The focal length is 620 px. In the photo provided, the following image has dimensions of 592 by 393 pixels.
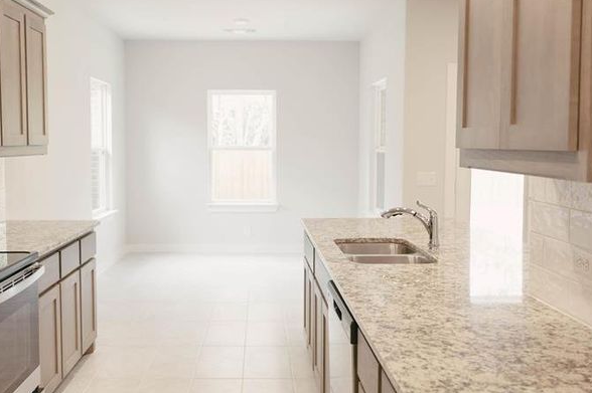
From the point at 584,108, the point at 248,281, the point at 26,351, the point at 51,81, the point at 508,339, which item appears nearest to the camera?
the point at 584,108

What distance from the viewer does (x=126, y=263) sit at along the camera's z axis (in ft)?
23.7

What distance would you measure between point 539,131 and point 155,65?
6973mm

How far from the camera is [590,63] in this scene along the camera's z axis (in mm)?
1242

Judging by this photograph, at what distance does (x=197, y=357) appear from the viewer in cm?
414

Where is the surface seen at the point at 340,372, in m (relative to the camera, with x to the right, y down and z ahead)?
(0.16, 0.66, 2.35)

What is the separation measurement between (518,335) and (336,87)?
6.45 m

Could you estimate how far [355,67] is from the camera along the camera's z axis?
794 cm

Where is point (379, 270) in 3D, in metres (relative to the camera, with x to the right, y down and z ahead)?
(0.34, 0.31, 2.60)

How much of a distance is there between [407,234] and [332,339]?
121 cm

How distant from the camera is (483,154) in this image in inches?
68.1

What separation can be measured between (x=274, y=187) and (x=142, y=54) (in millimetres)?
2391

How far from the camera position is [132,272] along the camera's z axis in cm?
674

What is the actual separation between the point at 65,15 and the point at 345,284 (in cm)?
416

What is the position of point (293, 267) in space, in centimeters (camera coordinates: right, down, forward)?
(-4, 83, 728)

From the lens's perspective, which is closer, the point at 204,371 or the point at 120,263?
the point at 204,371

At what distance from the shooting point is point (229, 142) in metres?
8.02

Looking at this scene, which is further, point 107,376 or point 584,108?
point 107,376

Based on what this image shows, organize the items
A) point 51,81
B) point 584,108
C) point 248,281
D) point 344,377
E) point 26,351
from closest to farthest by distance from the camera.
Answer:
point 584,108
point 344,377
point 26,351
point 51,81
point 248,281

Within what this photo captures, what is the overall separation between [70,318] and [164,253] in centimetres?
443

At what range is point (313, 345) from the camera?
3628mm

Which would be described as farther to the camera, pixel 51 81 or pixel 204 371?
pixel 51 81

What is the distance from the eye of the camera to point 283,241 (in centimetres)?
812
